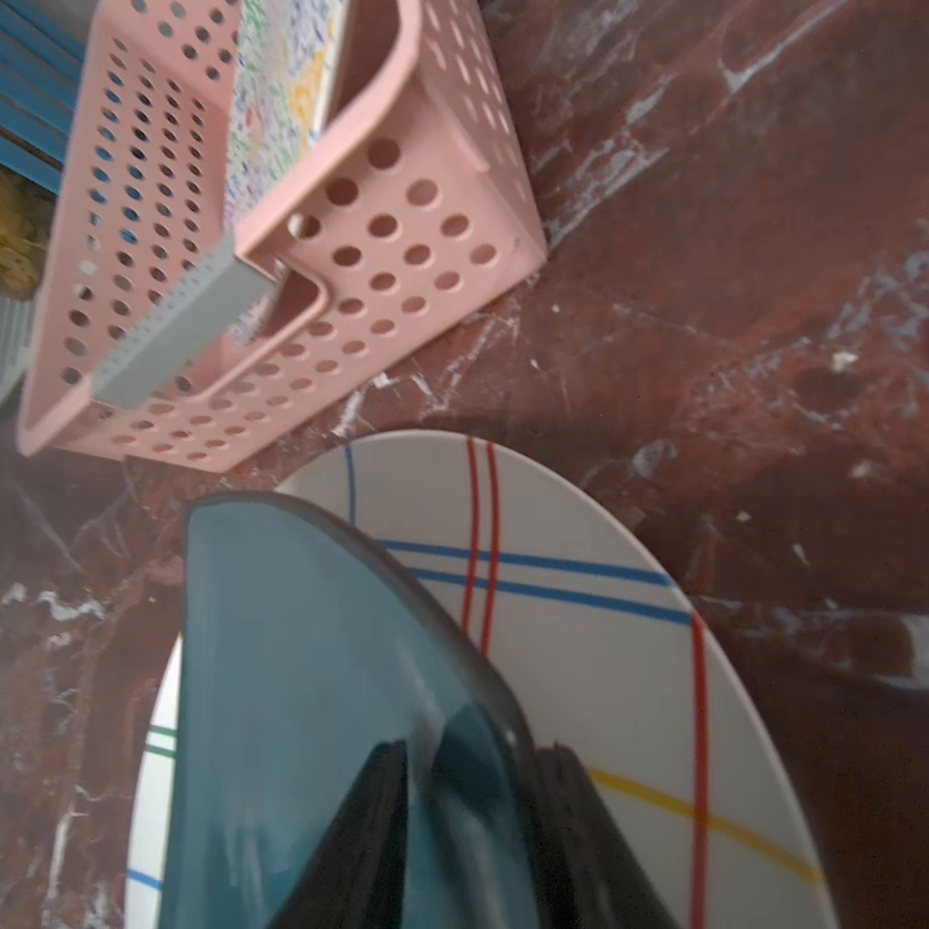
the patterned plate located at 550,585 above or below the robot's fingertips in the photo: Above.
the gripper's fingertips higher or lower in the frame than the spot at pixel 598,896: Higher.
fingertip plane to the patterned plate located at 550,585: 5.5 cm.
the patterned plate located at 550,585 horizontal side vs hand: Right.
